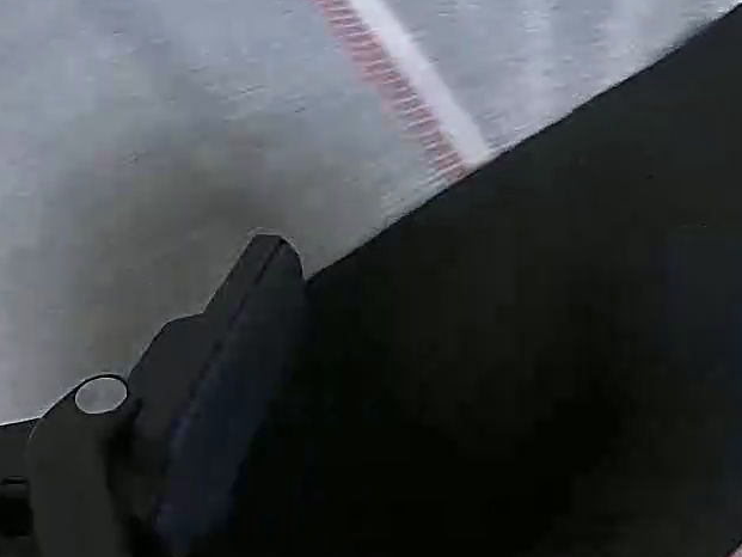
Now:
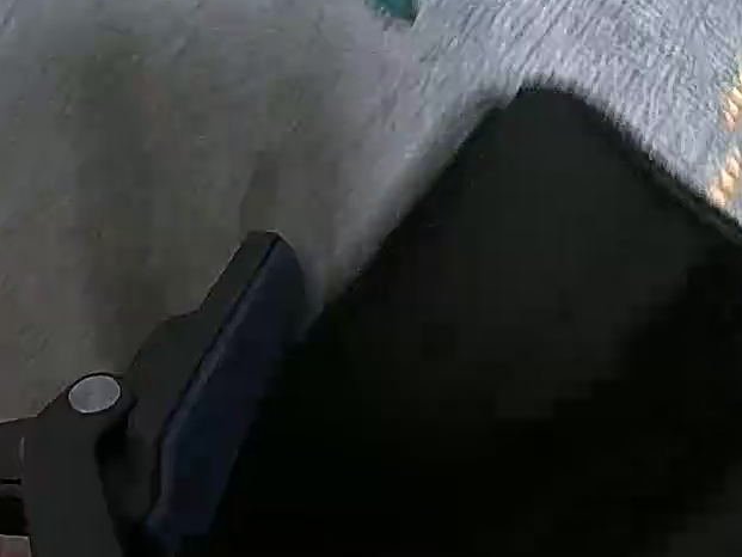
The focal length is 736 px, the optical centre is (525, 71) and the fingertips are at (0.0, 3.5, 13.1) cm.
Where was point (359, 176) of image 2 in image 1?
[656, 32]
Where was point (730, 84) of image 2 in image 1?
out of view
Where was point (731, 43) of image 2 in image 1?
out of view
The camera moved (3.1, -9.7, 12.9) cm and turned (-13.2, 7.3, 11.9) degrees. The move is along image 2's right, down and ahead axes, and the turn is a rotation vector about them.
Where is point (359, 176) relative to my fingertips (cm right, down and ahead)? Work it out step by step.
Same point in image 1: (656, 32)
Lens distortion: small
With the camera's turn undone = (656, 32) rotated by (13.2, -7.3, -11.9) degrees = (536, -158)
Shift in y = -158 - 176 = -334 px
Pixels from centre = -158 - 71 = -229 px
Depth = (focal length * move down - pixels from centre * move ahead) / shift = (736 * (-9.7) - (-229) * 12.9) / (-334) = (-7139.2 - (-2954.1)) / (-334) = -4185.1 / (-334) = 12.5 cm
Right of the camera = (x - centre x) * depth / focal length = (359 - 525) * 12.5 / 736 = -2.8 cm
Down from the camera = (y - centre y) * depth / focal length = (176 - 71) * 12.5 / 736 = 1.8 cm
From the fingertips = (right, down, depth) - fingertips = (-2.8, 1.8, 12.5) - (0.0, 3.5, 13.1) = (-2.8, -1.7, -0.6) cm
Would closing now pinch that exact spot? maybe
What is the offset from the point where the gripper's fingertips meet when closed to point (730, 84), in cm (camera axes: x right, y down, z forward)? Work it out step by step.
Same point in image 1: out of view, so can't triangulate
Estimated depth: about 16.8 cm
Right of the camera = (x - centre x) * depth / focal length = (730 - 525) * 16.8 / 736 = 4.7 cm
Down from the camera = (y - centre y) * depth / focal length = (84 - 71) * 16.8 / 736 = 0.3 cm
From the fingertips = (right, down, depth) - fingertips = (4.7, 0.3, 16.8) - (0.0, 3.5, 13.1) = (4.7, -3.2, 3.7) cm
Would closing now pinch that exact spot? no
